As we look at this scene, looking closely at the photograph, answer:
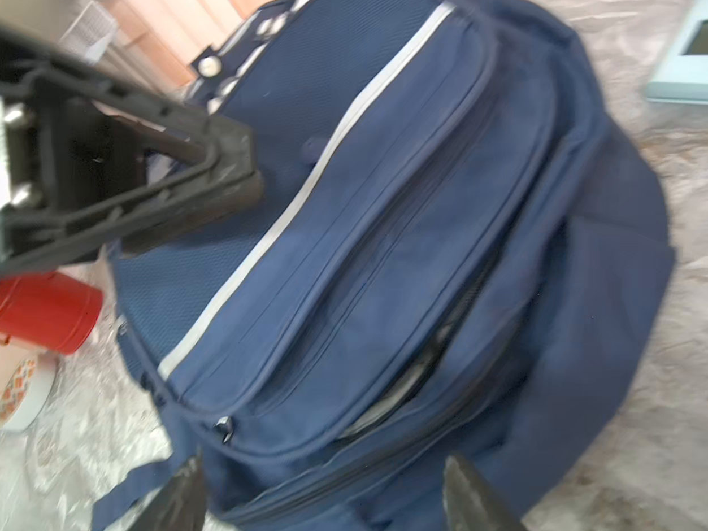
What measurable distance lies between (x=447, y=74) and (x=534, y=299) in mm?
95

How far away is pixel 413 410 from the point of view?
14.2 cm

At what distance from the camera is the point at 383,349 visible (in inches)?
6.06

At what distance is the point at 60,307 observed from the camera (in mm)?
435

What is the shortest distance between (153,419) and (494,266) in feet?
1.039

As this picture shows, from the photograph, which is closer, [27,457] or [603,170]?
[603,170]

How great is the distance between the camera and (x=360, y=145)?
0.178 meters

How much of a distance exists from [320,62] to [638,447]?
0.228 metres

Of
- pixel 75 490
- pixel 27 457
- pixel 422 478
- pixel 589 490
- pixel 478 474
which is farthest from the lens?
pixel 27 457

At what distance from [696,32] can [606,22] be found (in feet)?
0.208

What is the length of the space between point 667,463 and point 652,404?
0.066 feet

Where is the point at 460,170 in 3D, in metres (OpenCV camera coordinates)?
(0.042, -0.036, 0.157)

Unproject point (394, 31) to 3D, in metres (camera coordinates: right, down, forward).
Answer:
(0.019, -0.112, 0.194)

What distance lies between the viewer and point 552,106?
15.4 cm

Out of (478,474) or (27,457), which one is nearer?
(478,474)

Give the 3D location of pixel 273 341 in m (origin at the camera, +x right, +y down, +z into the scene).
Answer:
(-0.037, 0.032, 0.169)

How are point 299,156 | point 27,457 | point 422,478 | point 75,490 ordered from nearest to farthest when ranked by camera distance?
point 422,478 < point 299,156 < point 75,490 < point 27,457

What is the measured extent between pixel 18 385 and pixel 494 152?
608mm

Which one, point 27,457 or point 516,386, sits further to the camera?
point 27,457

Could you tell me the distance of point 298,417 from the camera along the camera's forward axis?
165 mm

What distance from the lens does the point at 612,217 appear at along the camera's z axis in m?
0.155

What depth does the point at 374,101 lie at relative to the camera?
0.183 metres

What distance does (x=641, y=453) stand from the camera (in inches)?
6.33
